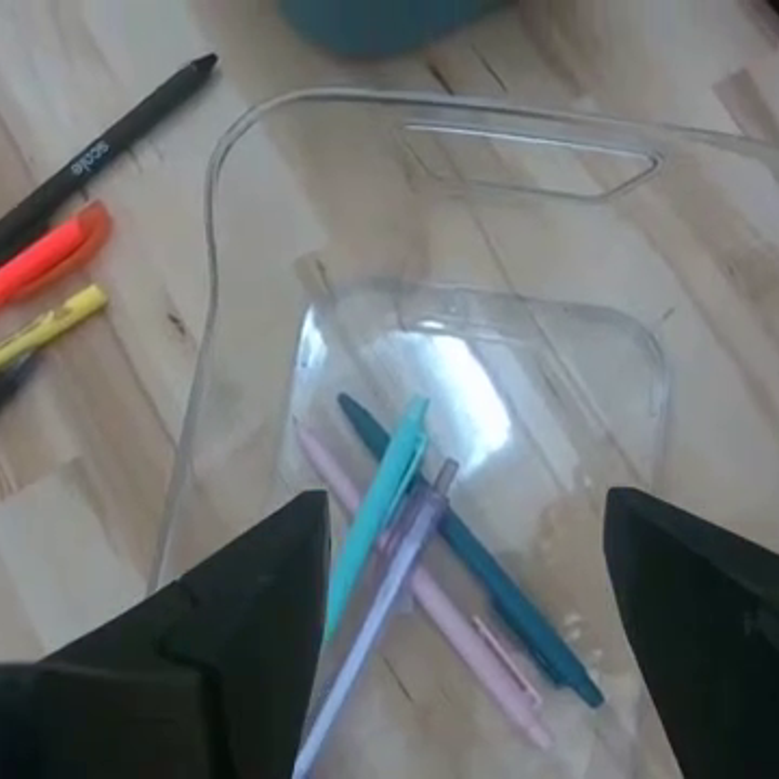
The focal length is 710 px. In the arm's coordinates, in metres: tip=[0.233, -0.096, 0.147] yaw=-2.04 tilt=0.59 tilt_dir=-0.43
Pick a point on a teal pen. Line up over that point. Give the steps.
Teal pen: at (401, 464)
Where the gripper would land: (438, 540)
Offset right in the picture: about -0.013 m
Offset up in the picture: about 0.026 m
Picture right, in the arm's axes = (cos(yaw), sin(yaw)) = (cos(-2.04), sin(-2.04)) = (-0.452, -0.892)
Picture up, in the arm's axes = (-sin(yaw), cos(yaw)) = (0.892, -0.452)
Move = offset right * picture right + offset up * picture up = -0.013 * (-0.452, -0.892) + 0.026 * (0.892, -0.452) = (0.029, 0.000) m
New position = tip + move = (0.233, -0.096) + (0.029, 0.000) = (0.262, -0.096) m
Length of the move = sqrt(0.029^2 + 0.000^2) = 0.029 m
Already lined up (within 0.02 m)? 0.029 >= 0.02, so no
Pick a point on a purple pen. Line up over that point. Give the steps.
Purple pen: at (425, 509)
Where the gripper would land: (438, 540)
Offset right in the picture: about -0.005 m
Offset up in the picture: about 0.010 m
Picture right, in the arm's axes = (cos(yaw), sin(yaw)) = (cos(-2.04), sin(-2.04)) = (-0.452, -0.892)
Picture up, in the arm's axes = (-sin(yaw), cos(yaw)) = (0.892, -0.452)
Move = offset right * picture right + offset up * picture up = -0.005 * (-0.452, -0.892) + 0.010 * (0.892, -0.452) = (0.011, 0.000) m
New position = tip + move = (0.233, -0.096) + (0.011, 0.000) = (0.244, -0.096) m
Length of the move = sqrt(0.011^2 + 0.000^2) = 0.011 m
Already lined up (within 0.02 m)? 0.011 < 0.02, so yes
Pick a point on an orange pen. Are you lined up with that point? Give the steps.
Orange pen: at (63, 249)
Where the gripper would land: (438, 540)
Offset right in the picture: about -0.154 m
Offset up in the picture: about 0.117 m
Picture right, in the arm's axes = (cos(yaw), sin(yaw)) = (cos(-2.04), sin(-2.04)) = (-0.452, -0.892)
Picture up, in the arm's axes = (-sin(yaw), cos(yaw)) = (0.892, -0.452)
Move = offset right * picture right + offset up * picture up = -0.154 * (-0.452, -0.892) + 0.117 * (0.892, -0.452) = (0.174, 0.084) m
New position = tip + move = (0.233, -0.096) + (0.174, 0.084) = (0.407, -0.012) m
Length of the move = sqrt(0.174^2 + 0.084^2) = 0.193 m
Lined up (within 0.02 m)? 0.193 >= 0.02, so no
